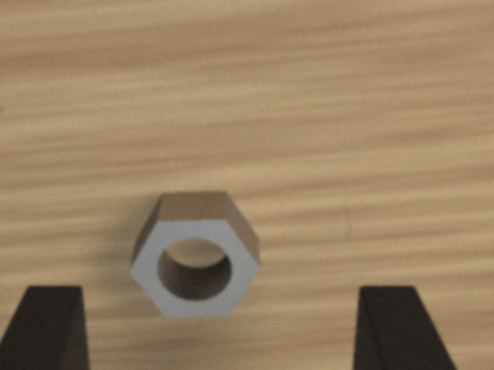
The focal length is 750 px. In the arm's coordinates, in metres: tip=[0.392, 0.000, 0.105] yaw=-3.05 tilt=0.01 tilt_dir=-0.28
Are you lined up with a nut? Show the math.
Nut: pixel (189, 281)
Going straight down, the gripper lands at: (222, 242)
Gap right in the picture ≈ -0.004 m
Gap up in the picture ≈ -0.004 m
Picture right, in the arm's axes = (cos(yaw), sin(yaw)) = (cos(-3.05), sin(-3.05)) = (-0.996, -0.091)
Picture up, in the arm's axes = (-sin(yaw), cos(yaw)) = (0.091, -0.996)
Move = gap right · picture right + gap up · picture up = -0.004 · (-0.996, -0.091) + (-0.004) · (0.091, -0.996) = (0.004, 0.004) m
Goal = tip + move = (0.392, 0.000) + (0.004, 0.004) = (0.396, 0.004) m
Length of the move = √(0.004² + 0.004²) = 0.006 m
Lined up (within 0.02 m)? 0.006 < 0.02, so yes
